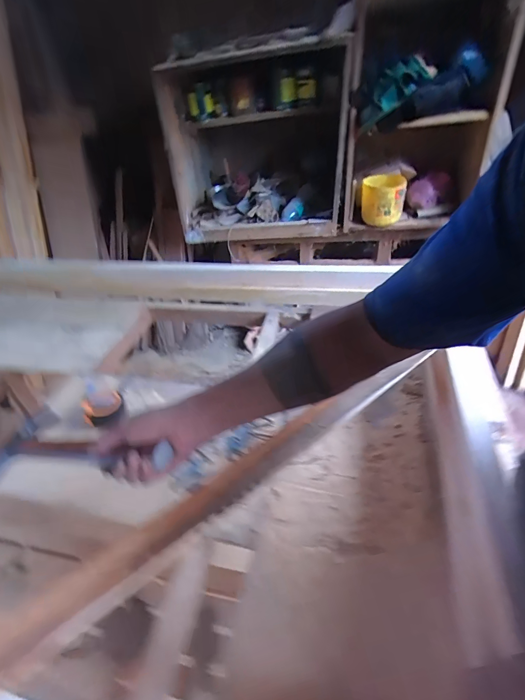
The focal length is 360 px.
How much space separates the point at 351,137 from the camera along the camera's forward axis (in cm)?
144.3

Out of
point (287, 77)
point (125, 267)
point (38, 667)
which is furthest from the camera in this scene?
point (287, 77)

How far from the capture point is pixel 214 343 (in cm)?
232.6

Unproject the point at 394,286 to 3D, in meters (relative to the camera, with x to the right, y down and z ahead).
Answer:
(0.131, -0.062, 0.354)

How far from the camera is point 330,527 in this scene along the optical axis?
50.9 cm

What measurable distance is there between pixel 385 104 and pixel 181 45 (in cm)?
89.5

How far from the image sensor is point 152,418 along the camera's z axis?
0.409 metres

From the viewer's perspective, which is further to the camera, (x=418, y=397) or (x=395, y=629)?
(x=418, y=397)

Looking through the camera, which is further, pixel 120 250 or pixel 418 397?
pixel 120 250

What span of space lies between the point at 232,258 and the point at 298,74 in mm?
852

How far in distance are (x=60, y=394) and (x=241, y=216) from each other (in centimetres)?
128.0

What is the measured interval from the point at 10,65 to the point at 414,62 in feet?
5.029

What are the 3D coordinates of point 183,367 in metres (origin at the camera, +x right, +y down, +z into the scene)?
(-0.465, 0.106, 2.108)

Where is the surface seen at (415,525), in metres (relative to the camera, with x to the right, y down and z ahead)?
(0.212, 0.244, 0.498)

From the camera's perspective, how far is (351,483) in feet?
1.840

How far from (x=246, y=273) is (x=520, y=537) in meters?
0.755

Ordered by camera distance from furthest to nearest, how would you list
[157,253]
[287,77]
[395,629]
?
[157,253], [287,77], [395,629]

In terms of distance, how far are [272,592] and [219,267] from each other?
73.5 centimetres

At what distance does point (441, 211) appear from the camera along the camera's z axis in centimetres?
152.0

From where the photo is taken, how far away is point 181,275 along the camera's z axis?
966 millimetres

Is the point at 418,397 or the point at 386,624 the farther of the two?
the point at 418,397

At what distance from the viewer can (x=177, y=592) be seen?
433 mm

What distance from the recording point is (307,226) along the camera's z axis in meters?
1.619
